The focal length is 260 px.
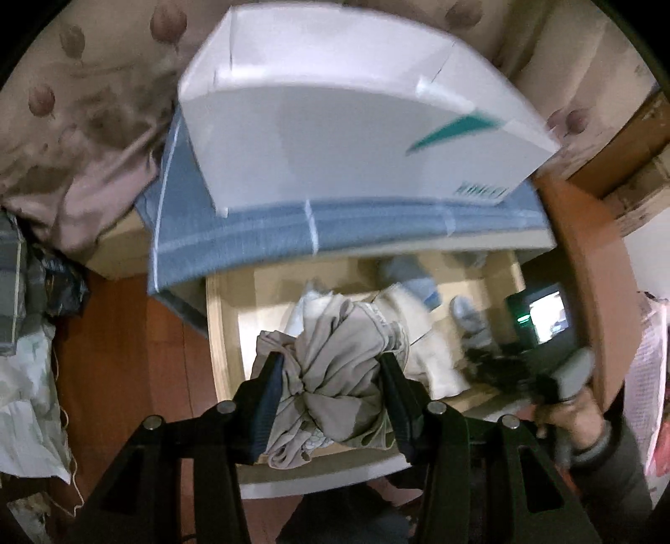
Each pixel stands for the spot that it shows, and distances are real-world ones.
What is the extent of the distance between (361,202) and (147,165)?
1.565 feet

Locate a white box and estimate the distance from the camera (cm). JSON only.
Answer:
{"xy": [347, 113], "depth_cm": 11.6}

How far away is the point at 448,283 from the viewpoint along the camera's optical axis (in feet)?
1.214

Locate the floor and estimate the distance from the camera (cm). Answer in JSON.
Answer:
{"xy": [125, 356], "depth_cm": 52.2}

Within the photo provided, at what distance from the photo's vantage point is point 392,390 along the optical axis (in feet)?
0.302

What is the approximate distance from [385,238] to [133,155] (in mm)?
527

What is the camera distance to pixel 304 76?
9.0 cm

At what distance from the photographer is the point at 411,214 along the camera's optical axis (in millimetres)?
207

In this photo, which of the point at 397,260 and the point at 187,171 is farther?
the point at 397,260

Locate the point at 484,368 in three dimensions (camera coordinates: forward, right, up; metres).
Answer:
(0.266, 0.189, -0.099)

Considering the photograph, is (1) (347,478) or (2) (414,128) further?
(1) (347,478)

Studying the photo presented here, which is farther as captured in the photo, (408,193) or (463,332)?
(463,332)

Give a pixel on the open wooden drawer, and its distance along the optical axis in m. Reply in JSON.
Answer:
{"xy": [217, 335], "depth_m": 0.225}

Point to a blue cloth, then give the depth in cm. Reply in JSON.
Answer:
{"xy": [292, 234], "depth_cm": 18.3}

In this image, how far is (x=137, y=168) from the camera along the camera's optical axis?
0.378 meters

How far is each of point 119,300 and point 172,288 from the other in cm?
58.8

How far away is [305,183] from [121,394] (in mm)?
740

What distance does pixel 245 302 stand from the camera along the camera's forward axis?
12.19 inches

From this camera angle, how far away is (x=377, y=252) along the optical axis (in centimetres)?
20.3

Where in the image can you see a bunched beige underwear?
[335, 368]

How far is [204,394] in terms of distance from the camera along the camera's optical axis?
543 mm

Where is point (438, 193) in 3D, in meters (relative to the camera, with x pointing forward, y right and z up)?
(0.210, 0.098, 0.087)
